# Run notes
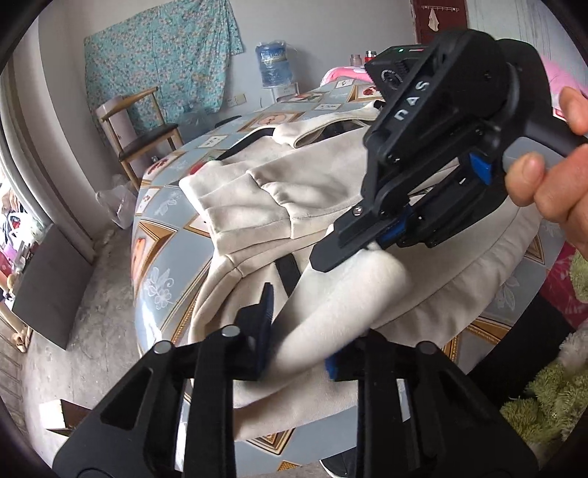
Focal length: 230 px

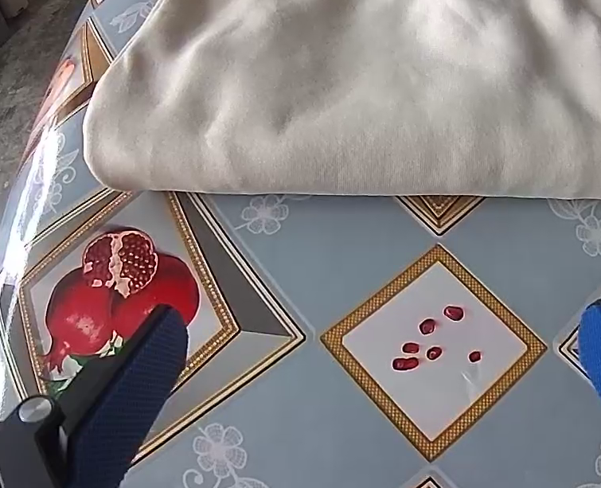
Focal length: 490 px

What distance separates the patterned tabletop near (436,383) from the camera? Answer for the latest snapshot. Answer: About 7.8 inches
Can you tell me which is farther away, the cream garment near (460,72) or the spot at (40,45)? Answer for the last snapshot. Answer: The spot at (40,45)
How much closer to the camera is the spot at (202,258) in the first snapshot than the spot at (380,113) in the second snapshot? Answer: 1.4 inches
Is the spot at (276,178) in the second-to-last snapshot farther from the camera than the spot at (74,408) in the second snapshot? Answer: Yes
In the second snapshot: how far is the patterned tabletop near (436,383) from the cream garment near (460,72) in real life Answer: About 6.5 inches
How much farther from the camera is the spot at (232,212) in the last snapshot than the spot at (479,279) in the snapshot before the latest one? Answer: 4.8 inches
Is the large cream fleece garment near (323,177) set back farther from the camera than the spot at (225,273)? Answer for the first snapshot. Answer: Yes
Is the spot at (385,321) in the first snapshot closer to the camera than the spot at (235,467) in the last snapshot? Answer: Yes
